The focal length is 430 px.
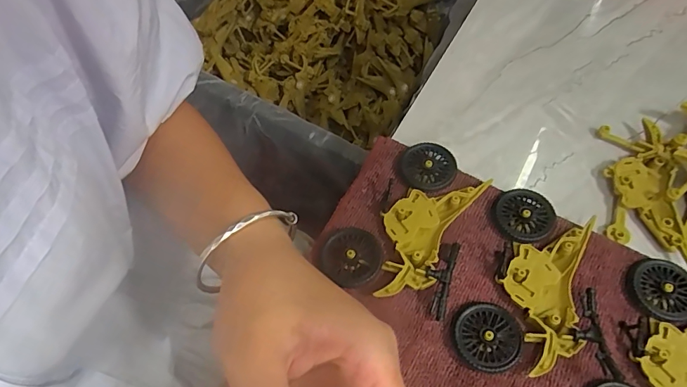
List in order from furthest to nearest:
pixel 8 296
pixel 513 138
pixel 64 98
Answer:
1. pixel 513 138
2. pixel 64 98
3. pixel 8 296

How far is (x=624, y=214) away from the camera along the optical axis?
27.9cm

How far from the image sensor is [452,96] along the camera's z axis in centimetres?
33.0

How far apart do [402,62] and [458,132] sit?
0.360 m

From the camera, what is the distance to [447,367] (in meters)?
0.238

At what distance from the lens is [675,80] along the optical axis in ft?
1.111

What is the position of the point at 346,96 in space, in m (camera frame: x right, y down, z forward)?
(0.005, -0.158, 0.689)

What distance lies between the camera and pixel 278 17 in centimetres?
69.3

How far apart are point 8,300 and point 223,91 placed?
32.2cm

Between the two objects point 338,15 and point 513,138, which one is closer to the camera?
point 513,138

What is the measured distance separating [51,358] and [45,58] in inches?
5.04

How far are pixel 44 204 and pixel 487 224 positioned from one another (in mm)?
239

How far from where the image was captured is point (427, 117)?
326 mm

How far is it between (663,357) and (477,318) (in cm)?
10.1

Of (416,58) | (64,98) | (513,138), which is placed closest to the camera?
(64,98)

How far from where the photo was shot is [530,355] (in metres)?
0.241

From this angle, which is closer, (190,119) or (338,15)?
(190,119)

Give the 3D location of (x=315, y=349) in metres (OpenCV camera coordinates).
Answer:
(-0.011, 0.060, 0.164)

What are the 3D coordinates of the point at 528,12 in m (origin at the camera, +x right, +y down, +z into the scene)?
(0.164, -0.161, 0.377)

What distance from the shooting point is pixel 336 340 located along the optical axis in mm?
162

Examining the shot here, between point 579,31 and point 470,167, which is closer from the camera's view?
point 470,167

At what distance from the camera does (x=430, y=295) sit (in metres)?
0.252

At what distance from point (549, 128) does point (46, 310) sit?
327 mm
